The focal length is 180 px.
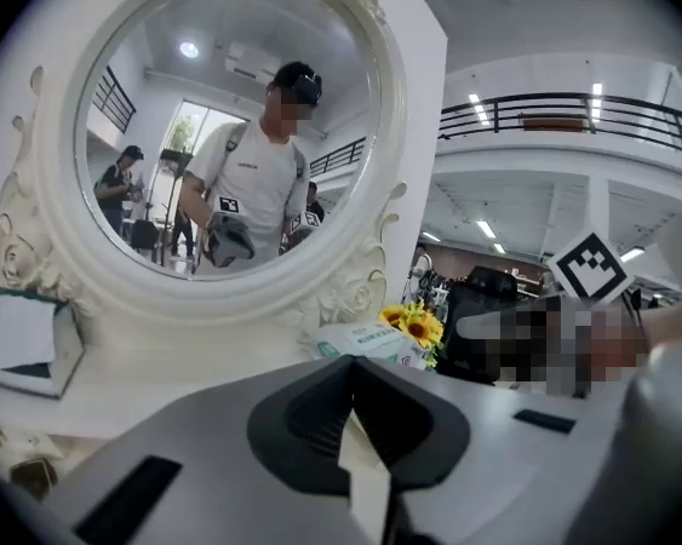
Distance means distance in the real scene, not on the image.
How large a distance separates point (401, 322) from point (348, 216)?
0.805ft

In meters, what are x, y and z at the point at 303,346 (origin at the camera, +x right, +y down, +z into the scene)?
(-0.060, 0.119, 0.279)

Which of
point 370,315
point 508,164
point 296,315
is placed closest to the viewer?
point 296,315

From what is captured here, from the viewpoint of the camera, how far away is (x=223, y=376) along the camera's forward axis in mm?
190

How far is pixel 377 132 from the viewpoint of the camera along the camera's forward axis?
282mm

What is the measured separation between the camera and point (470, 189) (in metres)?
2.596

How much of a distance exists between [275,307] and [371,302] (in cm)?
19.5

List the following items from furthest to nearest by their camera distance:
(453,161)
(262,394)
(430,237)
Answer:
(430,237) > (453,161) > (262,394)

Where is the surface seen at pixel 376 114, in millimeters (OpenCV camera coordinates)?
(63, -299, 276)

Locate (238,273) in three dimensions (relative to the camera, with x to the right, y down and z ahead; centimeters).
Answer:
(-14.0, 0.1, 23.3)

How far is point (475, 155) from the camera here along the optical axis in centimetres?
179.1

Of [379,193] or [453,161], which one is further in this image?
[453,161]

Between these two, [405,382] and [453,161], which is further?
[453,161]

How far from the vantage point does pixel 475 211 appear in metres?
3.334

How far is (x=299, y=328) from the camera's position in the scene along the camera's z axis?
0.286 m

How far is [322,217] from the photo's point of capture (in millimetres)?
275

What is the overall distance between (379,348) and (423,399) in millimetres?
205

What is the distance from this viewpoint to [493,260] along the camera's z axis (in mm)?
4623

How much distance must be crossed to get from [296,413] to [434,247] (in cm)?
586.3

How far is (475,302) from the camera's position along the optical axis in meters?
1.026

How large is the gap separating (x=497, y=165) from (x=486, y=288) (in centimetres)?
178.6

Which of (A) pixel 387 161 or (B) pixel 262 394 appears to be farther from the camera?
(A) pixel 387 161

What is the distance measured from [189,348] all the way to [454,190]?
389.2cm
